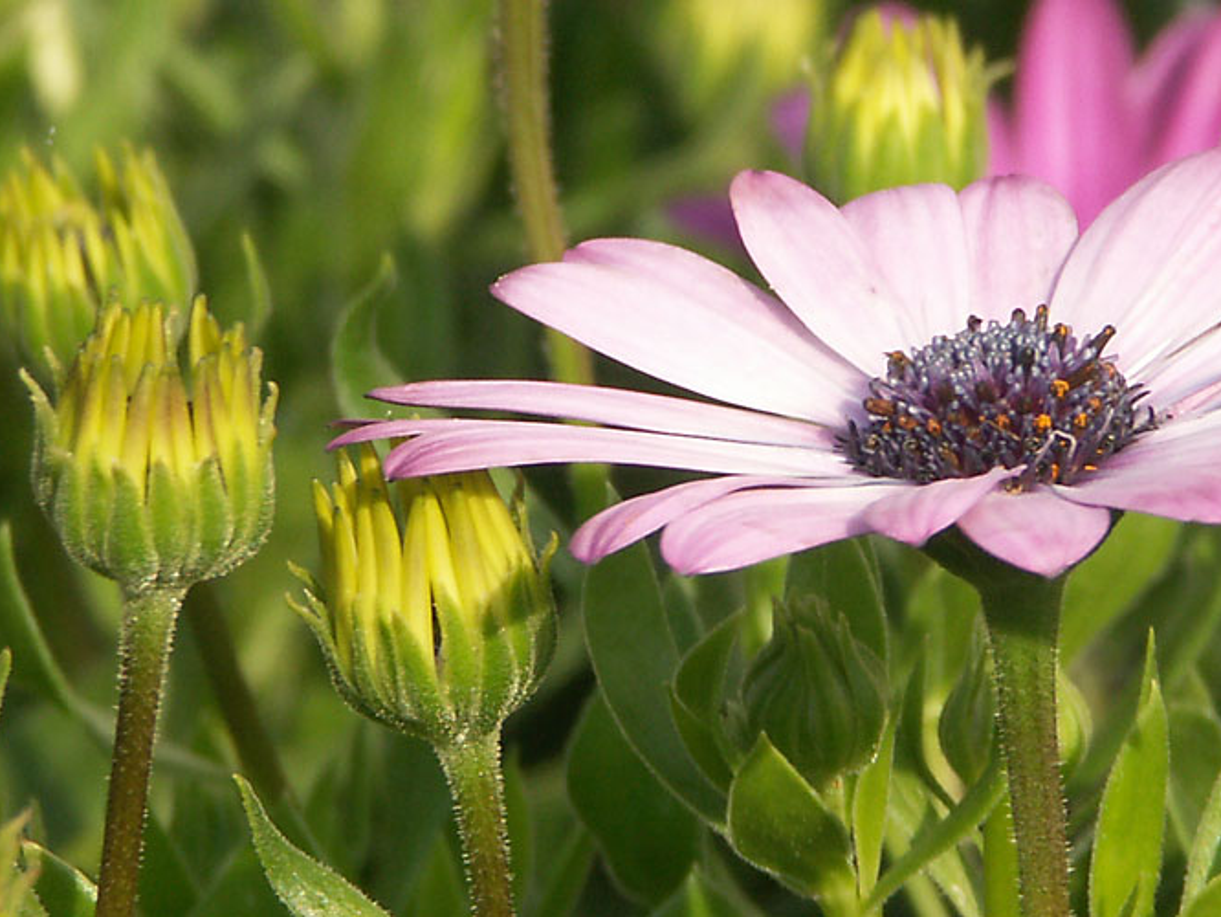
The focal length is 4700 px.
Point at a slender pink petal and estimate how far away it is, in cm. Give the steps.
Location: (591, 450)
Edges: (393, 450), (851, 466)
Apparent span = √((851 − 393)² + (466 − 450)²) = 458 px
Physical span ≈ 2.1 cm
Depth = focal length × physical span / apparent span = 4700 × 2.1 / 458 = 21.6 cm
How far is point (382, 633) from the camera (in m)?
0.24
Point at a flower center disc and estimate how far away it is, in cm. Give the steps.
Location: (1000, 408)
Edges: (844, 435), (1146, 393)
Apparent span = √((1146 − 844)² + (435 − 393)²) = 305 px
Physical span ≈ 1.6 cm
Depth = focal length × physical span / apparent span = 4700 × 1.6 / 305 = 24.7 cm
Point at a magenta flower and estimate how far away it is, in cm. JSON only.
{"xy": [1016, 365], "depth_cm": 24.9}
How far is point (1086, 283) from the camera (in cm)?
25.4
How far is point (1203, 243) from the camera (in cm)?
24.7
